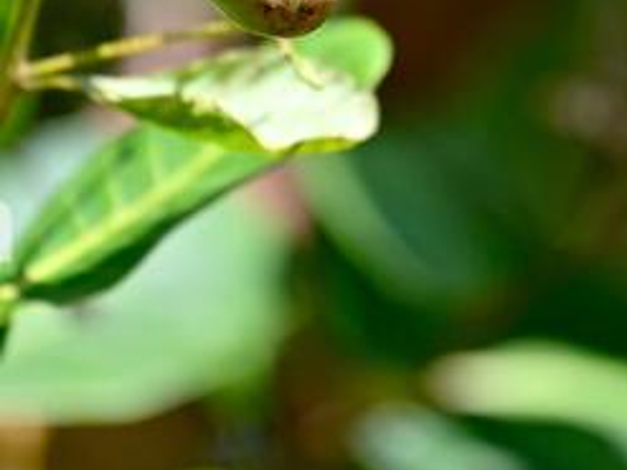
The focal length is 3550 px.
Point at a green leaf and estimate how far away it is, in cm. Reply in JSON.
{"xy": [265, 92], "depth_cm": 61.6}
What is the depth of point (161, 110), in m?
0.611
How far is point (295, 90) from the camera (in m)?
0.619
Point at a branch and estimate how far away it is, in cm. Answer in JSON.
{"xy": [118, 52], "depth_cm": 61.8}
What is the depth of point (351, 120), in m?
0.607
